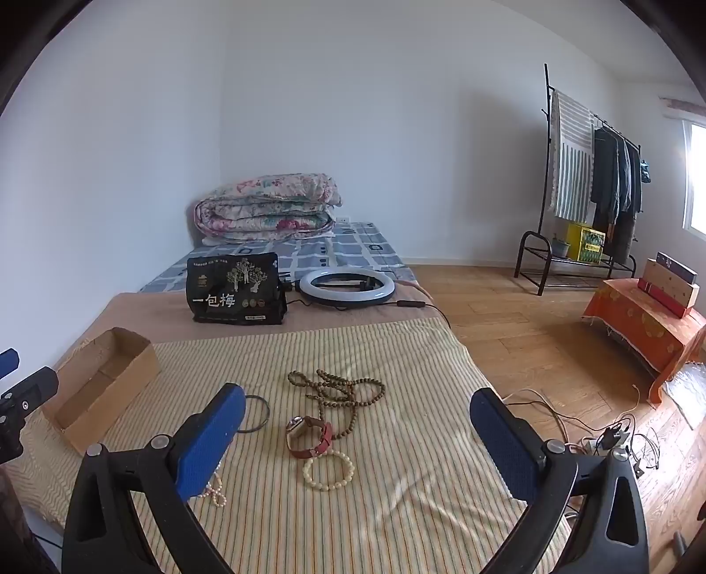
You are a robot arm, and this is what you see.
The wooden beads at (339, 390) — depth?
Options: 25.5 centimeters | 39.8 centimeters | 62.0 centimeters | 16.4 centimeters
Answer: 39.8 centimeters
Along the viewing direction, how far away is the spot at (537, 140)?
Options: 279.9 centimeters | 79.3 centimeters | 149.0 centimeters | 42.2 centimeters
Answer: 149.0 centimeters
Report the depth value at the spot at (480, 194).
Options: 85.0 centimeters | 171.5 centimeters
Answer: 171.5 centimeters
